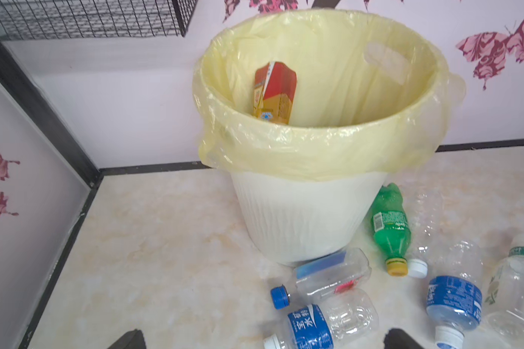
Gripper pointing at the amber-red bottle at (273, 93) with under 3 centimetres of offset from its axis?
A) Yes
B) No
B)
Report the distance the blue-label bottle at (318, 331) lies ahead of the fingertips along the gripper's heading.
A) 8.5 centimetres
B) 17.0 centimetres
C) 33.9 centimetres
B)
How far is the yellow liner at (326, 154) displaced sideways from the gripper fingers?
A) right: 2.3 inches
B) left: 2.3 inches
A)
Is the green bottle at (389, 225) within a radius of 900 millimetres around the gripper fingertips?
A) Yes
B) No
A)
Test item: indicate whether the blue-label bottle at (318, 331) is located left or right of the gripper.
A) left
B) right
B)
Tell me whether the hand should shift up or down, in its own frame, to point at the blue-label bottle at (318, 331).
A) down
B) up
A)
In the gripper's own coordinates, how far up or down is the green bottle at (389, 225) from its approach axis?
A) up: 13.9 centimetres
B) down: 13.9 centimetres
B)
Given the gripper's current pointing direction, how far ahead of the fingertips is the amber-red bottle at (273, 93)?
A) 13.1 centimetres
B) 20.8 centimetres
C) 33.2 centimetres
C)
